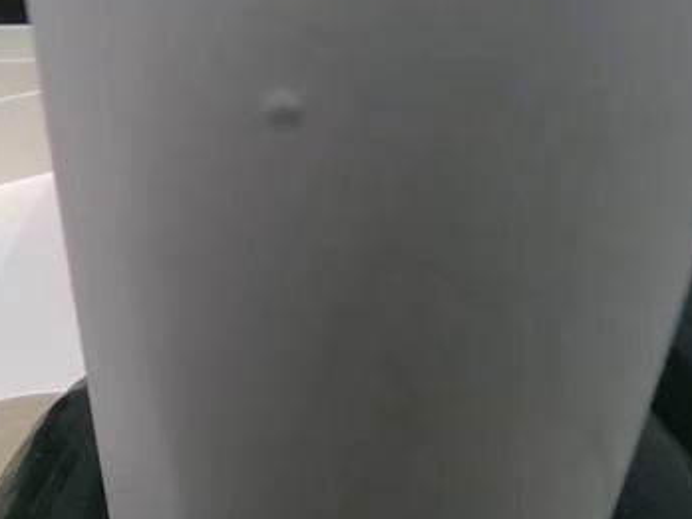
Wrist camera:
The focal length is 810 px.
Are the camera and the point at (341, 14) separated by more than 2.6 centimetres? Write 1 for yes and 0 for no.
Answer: 1
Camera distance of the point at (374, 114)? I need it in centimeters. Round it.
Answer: Approximately 5 centimetres.
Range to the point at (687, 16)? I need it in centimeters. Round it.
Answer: Approximately 5 centimetres.
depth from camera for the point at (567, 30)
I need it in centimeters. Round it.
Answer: Approximately 5 centimetres.
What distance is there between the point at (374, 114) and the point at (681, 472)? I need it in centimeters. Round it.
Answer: Approximately 4 centimetres.
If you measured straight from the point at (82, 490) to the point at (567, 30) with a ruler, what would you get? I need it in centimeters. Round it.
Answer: Approximately 5 centimetres.
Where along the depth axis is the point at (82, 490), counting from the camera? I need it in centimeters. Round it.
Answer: Approximately 6 centimetres.
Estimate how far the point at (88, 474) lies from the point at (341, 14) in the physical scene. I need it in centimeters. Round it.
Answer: Approximately 4 centimetres.
